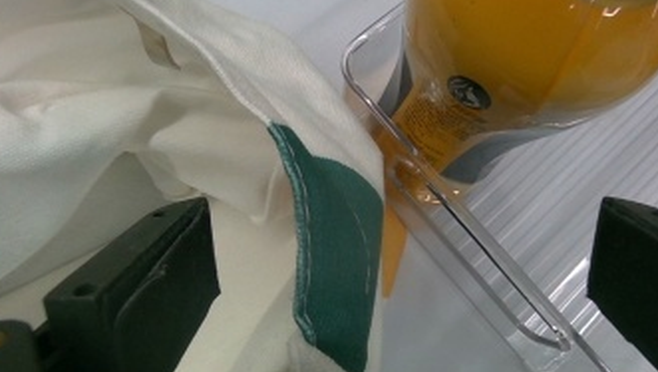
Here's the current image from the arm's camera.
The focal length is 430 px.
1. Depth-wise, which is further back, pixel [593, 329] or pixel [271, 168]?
That would be pixel [593, 329].
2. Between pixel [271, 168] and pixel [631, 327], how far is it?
Around 11.4 centimeters.
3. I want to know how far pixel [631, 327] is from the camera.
Roughly 7.9 centimeters.
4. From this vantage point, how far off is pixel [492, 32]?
It's 7.8 centimeters away.
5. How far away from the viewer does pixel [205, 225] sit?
Around 9.3 centimeters.
